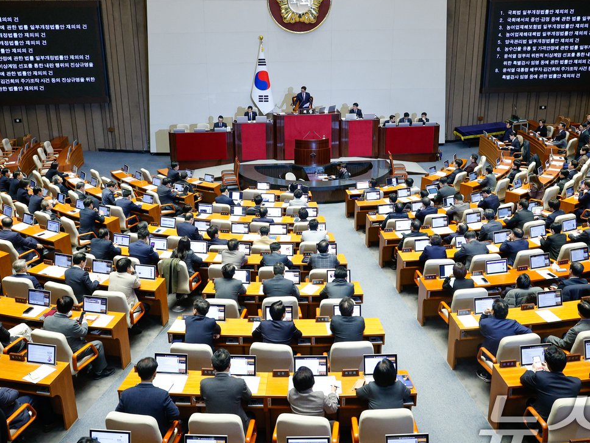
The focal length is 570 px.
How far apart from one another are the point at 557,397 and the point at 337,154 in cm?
1307

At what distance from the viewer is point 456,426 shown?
20.1ft

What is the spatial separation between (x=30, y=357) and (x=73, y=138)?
15.0 metres

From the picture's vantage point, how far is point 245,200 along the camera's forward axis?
13.0 m

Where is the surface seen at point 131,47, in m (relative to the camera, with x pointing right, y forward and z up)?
(-5.39, 18.79, 5.74)

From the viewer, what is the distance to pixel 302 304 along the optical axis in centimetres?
779

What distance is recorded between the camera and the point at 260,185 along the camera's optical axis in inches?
560

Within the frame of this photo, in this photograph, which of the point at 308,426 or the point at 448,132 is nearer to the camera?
the point at 308,426

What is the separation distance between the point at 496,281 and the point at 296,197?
5.54 meters

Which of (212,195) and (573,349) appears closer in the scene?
(573,349)

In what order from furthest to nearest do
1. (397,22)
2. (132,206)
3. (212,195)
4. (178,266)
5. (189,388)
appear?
(397,22) > (212,195) > (132,206) > (178,266) > (189,388)

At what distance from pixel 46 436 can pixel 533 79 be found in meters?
18.6

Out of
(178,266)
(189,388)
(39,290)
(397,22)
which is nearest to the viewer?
(189,388)

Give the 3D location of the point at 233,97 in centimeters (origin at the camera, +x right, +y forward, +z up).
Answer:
(-205, 1912, 413)

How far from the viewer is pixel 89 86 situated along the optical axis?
18.4 meters

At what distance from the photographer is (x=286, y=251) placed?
9455 mm

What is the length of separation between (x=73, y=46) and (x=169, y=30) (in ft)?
9.88

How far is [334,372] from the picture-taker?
5.96 metres

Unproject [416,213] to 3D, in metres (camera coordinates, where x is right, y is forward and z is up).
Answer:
(2.33, 10.99, 0.16)

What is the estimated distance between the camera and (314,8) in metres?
18.5

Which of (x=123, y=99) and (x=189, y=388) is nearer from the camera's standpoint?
(x=189, y=388)

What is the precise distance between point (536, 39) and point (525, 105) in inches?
97.1

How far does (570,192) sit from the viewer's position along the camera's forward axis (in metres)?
12.3
